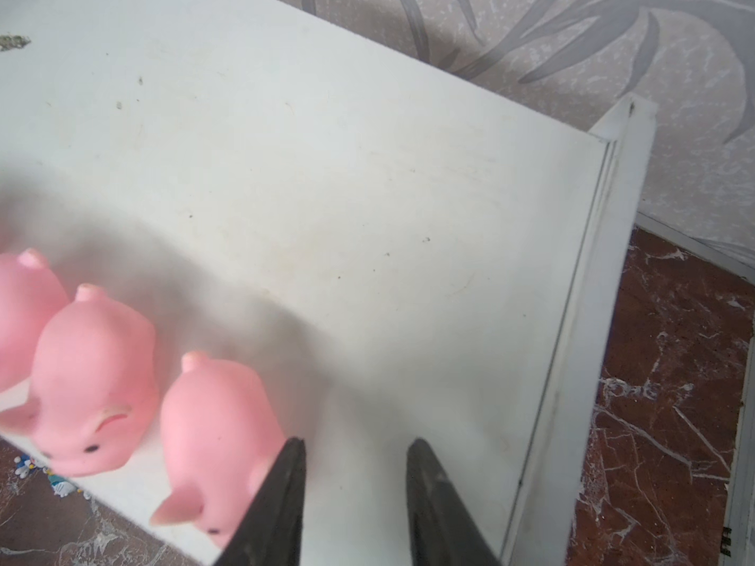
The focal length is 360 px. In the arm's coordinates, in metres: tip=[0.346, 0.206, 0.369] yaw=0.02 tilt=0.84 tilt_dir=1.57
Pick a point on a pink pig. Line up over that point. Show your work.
Pink pig: at (86, 414)
Going straight down, the gripper lands at: (345, 444)
Error right in the image: about -0.069 m
Error up in the image: about 0.009 m
Image right, in the arm's axes = (cos(yaw), sin(yaw)) = (cos(0.02), sin(0.02)) = (1.000, 0.020)
Image up, in the arm's axes = (-sin(yaw), cos(yaw)) = (-0.020, 1.000)
Move = error right * image right + error up * image up = -0.069 * (1.000, 0.020) + 0.009 * (-0.020, 1.000) = (-0.069, 0.008) m
Goal = tip + move = (0.346, 0.206) + (-0.069, 0.008) = (0.277, 0.214) m
Length of the move = sqrt((-0.069)^2 + 0.008^2) = 0.069 m
Lined up before moving (within 0.02 m)? 0.069 >= 0.02, so no
